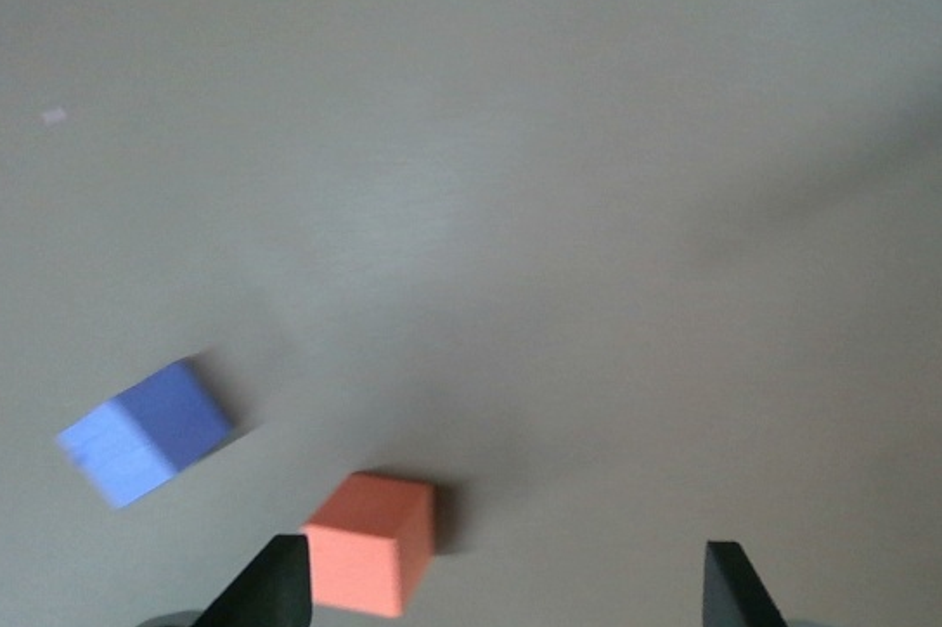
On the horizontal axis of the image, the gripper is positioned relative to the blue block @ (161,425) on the right.
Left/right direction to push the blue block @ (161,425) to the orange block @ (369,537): right.
